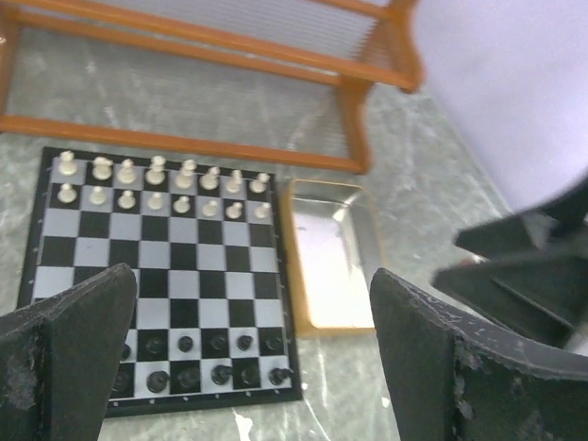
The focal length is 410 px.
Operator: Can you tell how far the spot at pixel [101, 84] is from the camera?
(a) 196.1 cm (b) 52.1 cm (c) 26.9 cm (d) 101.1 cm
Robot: (b) 52.1 cm
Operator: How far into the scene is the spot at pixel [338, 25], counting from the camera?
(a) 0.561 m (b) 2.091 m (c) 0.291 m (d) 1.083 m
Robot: (a) 0.561 m
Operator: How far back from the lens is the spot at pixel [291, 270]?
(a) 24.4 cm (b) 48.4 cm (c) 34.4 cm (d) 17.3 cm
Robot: (b) 48.4 cm
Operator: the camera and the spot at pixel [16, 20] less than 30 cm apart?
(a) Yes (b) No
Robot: (b) No
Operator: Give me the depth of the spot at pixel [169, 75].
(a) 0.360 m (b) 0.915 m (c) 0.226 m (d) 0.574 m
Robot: (d) 0.574 m
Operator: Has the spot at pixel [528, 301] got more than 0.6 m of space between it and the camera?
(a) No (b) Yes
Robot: (a) No
